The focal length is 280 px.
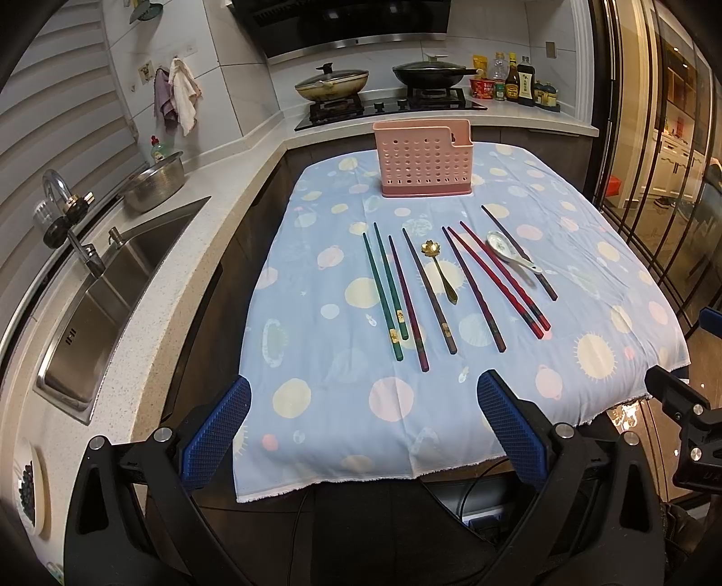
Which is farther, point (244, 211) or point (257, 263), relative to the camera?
point (257, 263)

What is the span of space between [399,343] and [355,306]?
0.265ft

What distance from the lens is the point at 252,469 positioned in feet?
0.82

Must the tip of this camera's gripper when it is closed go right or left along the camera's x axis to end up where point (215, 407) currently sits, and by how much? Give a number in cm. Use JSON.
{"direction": "left", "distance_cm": 5.0}

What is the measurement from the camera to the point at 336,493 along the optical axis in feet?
0.89

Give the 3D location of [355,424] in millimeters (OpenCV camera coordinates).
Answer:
(-6, 130, 252)

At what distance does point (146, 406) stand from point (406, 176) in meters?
0.56

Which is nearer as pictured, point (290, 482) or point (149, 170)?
point (290, 482)

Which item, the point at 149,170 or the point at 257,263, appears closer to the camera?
the point at 257,263

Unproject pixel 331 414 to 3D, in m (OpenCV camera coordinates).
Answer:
(-0.030, 0.124, 0.262)

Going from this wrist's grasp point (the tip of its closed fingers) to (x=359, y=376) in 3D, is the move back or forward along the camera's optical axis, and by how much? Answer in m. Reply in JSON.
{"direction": "forward", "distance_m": 0.157}

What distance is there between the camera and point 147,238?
61.2cm

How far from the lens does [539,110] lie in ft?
2.85

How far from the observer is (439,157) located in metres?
0.46

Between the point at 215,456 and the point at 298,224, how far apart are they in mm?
484

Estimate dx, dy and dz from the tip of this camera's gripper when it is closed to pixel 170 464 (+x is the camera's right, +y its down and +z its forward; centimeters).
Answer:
(-5.1, 1.1, -8.0)

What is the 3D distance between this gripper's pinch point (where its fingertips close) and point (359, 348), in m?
0.18

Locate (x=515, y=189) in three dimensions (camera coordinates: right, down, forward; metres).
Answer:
(0.330, -0.222, 0.503)

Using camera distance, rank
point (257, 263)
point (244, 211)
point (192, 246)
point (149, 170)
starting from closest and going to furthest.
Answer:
point (192, 246) < point (244, 211) < point (257, 263) < point (149, 170)

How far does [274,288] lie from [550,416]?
1.321 feet

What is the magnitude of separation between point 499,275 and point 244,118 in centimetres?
100.2

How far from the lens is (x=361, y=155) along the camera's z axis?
68.3 centimetres

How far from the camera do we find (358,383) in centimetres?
28.2

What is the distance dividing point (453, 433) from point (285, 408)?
0.577 ft

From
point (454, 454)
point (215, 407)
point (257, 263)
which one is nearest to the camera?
point (215, 407)

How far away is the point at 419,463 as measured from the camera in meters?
0.24

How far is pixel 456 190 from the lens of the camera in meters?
0.51
